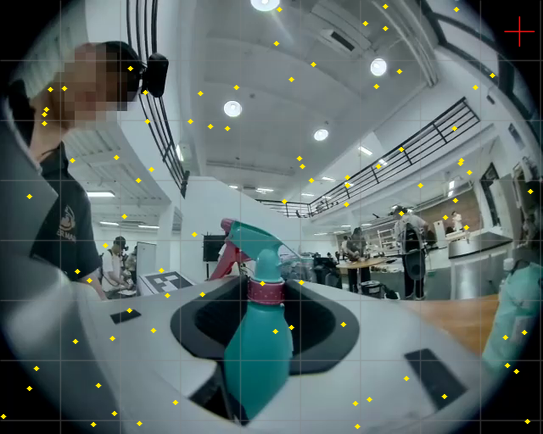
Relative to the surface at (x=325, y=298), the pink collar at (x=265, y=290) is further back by 0.03 m.
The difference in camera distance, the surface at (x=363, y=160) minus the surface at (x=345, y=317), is 4.25 m.
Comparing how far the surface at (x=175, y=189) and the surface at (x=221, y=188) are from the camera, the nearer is the surface at (x=175, y=189).
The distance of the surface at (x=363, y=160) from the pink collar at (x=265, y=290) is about 6.14 m.
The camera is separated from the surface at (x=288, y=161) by 4.98 m.
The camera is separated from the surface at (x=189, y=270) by 2.58 m.
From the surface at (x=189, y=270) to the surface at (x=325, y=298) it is 3.39 m.
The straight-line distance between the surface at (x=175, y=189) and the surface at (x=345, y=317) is 3.36 m.
